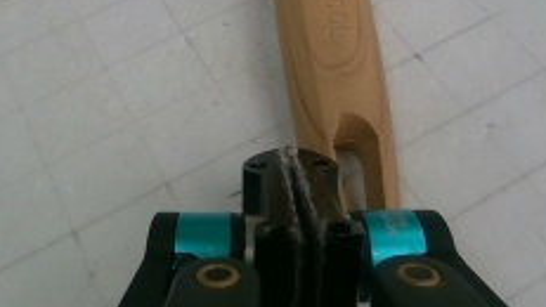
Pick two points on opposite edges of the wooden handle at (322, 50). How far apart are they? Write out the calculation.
True span ~ 2.0 cm
Edges: (285, 57), (376, 42)
Apparent span = sqrt((376 - 285)**2 + (57 - 42)**2) = 92 px
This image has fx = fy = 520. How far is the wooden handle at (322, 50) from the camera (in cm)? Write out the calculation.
Distance from the camera = focal length * true span / apparent span = 520 * 2.0 / 92 = 11.3 cm
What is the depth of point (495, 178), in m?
0.11
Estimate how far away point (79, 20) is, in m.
0.14
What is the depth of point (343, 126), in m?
0.11
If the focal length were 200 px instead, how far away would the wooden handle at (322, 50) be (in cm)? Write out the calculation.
Distance from the camera = focal length * true span / apparent span = 200 * 2.0 / 92 = 4.3 cm
